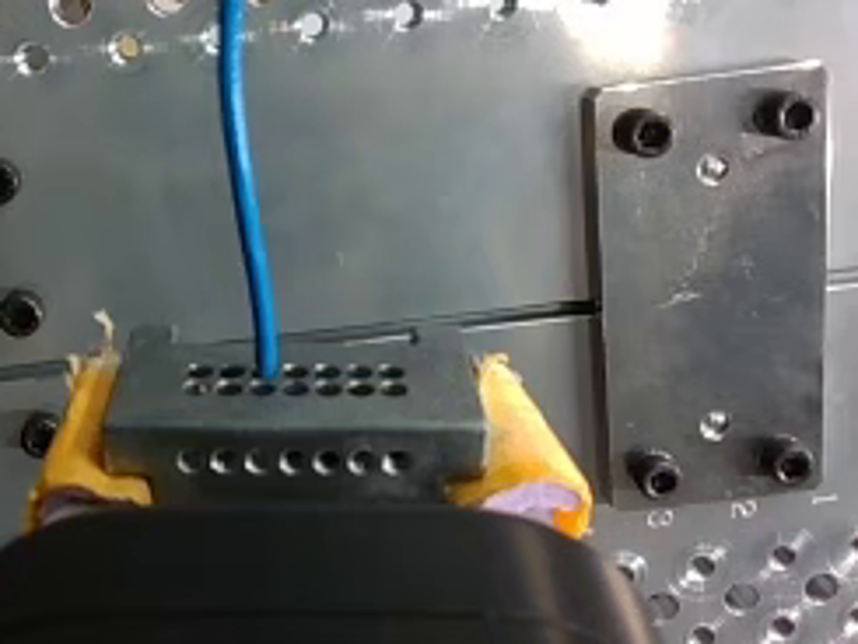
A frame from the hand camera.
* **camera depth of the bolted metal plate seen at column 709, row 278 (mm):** 236
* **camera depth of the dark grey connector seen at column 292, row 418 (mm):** 109
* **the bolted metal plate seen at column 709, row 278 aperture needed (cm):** 5
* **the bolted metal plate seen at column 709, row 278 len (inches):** 4
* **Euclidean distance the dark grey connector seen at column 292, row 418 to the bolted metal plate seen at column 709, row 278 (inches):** 6
